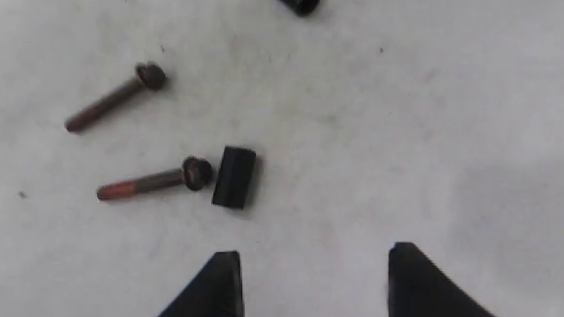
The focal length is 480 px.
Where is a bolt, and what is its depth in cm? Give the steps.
Location: (150, 77)
Edge pixels: (69, 119), (161, 69)
Apparent size = sqrt((161 - 69)**2 + (119 - 69)**2) = 105 px
Physical size ~ 5.7 cm
Distance from the camera = focal length * physical size / apparent size = 480 * 5.7 / 105 = 26.1 cm
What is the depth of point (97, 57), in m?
0.26
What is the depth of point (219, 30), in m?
0.24
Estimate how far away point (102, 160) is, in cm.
24.7
